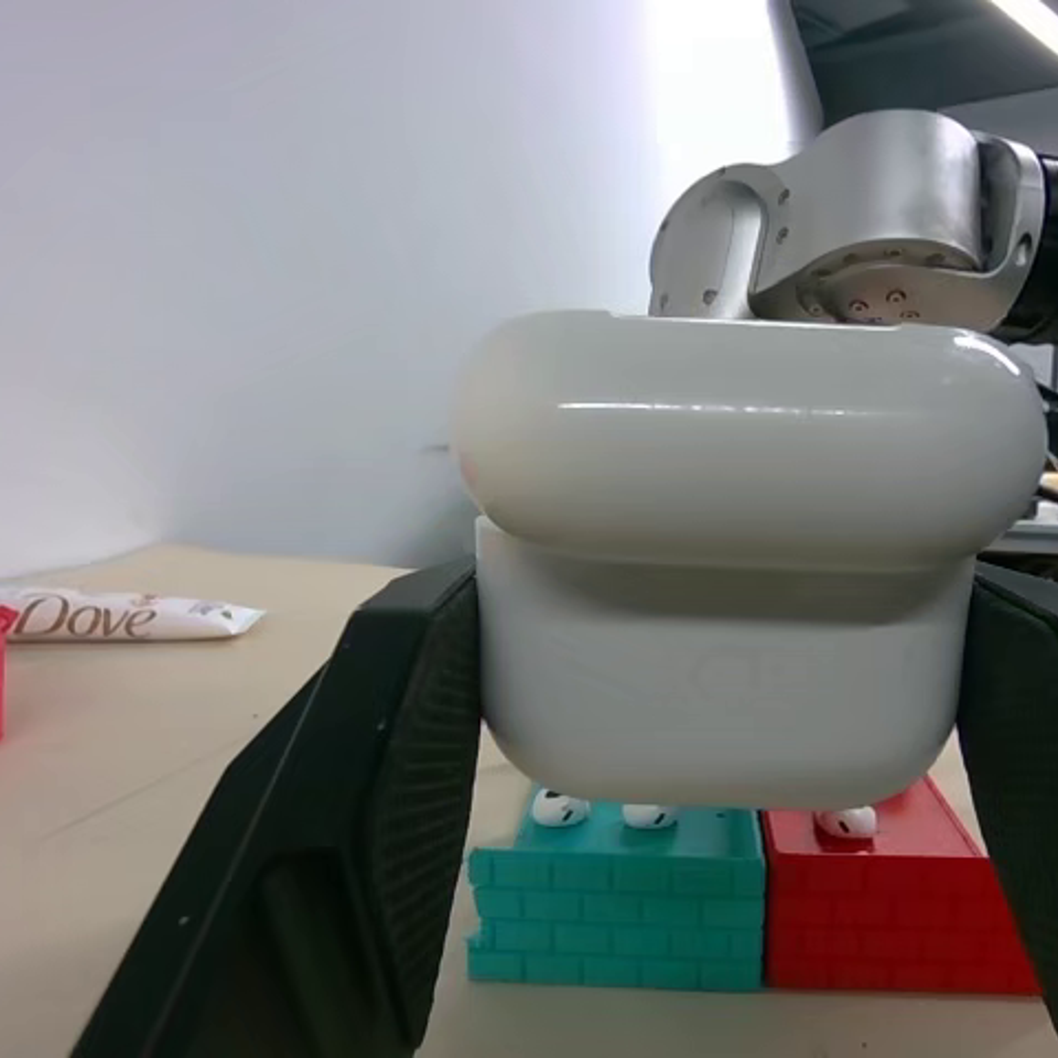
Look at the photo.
Please check if the case located at (726, 554)'s width goes beyond 4 inches. Write 1 for yes and 0 for no.
0

What's the depth to the case located at (726, 554), in inches?
3.1 inches or so.

